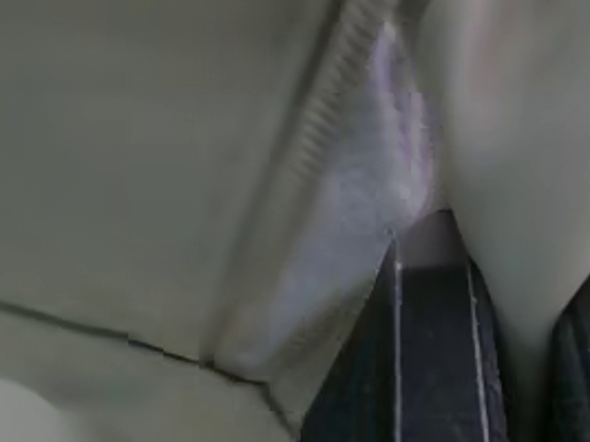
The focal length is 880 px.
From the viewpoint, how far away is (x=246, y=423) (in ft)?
0.394

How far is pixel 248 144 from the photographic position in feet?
0.300

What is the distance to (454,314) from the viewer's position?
2.67 inches

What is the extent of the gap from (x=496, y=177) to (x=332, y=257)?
0.024m

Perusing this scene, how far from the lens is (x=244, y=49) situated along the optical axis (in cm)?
8.7

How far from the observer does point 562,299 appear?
7.0 cm

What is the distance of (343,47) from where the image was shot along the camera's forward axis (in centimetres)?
8.1

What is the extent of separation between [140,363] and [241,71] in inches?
1.99

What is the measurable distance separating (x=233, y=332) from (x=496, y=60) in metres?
0.047

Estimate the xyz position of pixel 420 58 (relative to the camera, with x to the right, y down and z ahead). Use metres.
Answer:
(0.012, -0.016, 0.082)

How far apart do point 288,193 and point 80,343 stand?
0.049 meters

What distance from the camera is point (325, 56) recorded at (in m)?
0.082

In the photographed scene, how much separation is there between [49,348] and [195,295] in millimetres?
35

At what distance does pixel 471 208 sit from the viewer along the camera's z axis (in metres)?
0.079

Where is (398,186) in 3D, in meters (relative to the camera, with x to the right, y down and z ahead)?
(0.011, -0.003, 0.088)

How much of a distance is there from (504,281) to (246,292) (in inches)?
1.47

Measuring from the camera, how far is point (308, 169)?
89 millimetres

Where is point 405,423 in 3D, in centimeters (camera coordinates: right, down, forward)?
(0.8, 1.4, 6.1)
